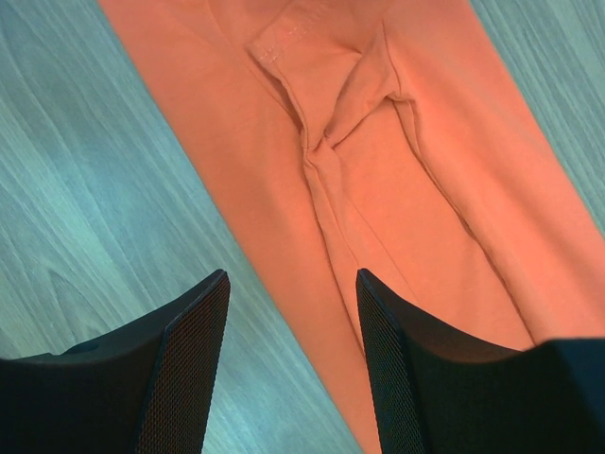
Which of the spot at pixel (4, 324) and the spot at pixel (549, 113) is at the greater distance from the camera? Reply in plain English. The spot at pixel (549, 113) lies farther out.
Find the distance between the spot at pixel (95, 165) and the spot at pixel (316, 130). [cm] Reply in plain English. It comes to 14.6cm.
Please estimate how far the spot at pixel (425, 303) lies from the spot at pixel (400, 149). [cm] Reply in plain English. That's roughly 11.3cm.
